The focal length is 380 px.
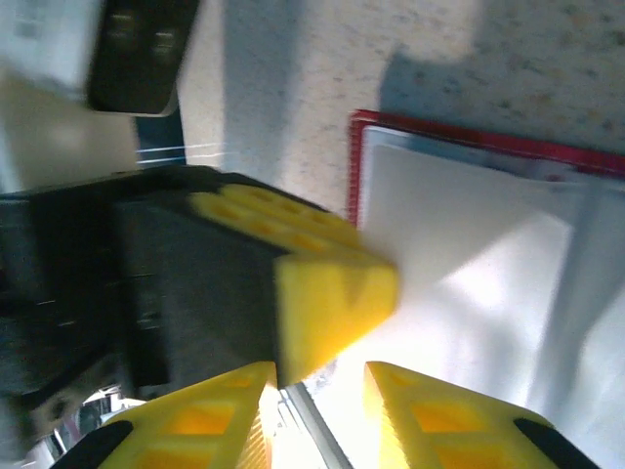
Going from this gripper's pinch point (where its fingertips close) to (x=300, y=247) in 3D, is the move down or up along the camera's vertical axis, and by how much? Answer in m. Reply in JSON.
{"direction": "up", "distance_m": 0.032}

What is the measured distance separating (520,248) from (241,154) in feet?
0.82

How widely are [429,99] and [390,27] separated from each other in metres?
0.03

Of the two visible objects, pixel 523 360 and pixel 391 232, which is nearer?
pixel 523 360

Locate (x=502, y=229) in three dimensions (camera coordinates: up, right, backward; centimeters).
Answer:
(0.3, 5.0, -10.2)

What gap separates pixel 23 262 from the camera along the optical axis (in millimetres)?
83

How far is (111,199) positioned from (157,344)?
0.141 ft

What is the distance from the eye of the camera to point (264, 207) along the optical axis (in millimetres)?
119

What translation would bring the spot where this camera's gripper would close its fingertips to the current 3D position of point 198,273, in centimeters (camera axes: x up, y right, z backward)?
(2.6, -3.0, -0.1)

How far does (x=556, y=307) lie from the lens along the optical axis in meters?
0.09

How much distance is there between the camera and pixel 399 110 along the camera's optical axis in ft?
0.42

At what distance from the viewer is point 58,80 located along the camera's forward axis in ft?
0.28

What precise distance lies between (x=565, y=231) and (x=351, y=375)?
144 millimetres

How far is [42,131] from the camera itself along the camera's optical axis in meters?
0.10

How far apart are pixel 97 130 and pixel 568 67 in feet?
0.42

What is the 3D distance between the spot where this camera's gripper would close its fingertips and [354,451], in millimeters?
154

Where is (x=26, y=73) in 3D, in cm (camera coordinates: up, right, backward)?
(3.8, -6.7, -8.8)

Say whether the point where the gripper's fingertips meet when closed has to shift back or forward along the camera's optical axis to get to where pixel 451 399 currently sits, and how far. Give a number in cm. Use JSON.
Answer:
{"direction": "back", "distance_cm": 2.3}

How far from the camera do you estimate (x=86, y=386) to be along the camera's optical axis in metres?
0.10

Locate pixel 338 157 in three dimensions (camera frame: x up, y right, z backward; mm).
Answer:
(36, 11, -173)

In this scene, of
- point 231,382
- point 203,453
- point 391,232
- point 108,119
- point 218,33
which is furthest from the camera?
point 218,33

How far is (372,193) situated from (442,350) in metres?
0.06

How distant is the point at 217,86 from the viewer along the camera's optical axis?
0.34m

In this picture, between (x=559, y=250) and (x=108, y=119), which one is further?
(x=108, y=119)

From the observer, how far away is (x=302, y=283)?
0.297 ft

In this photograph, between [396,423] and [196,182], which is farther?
[196,182]

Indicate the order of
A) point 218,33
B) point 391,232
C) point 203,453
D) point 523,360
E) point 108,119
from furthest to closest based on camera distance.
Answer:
point 218,33 > point 391,232 > point 108,119 > point 523,360 > point 203,453
